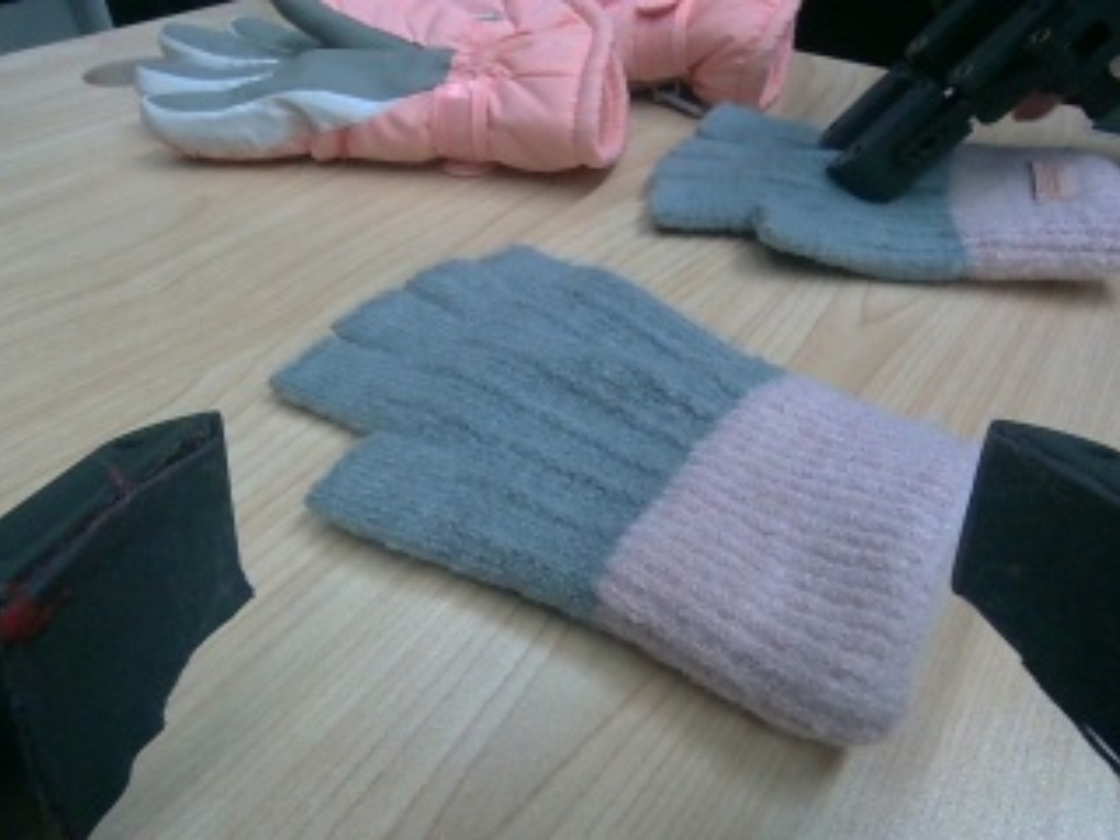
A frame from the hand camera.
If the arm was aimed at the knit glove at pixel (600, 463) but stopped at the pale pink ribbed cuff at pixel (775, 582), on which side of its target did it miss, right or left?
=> Right.
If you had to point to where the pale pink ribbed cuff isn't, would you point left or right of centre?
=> Left.
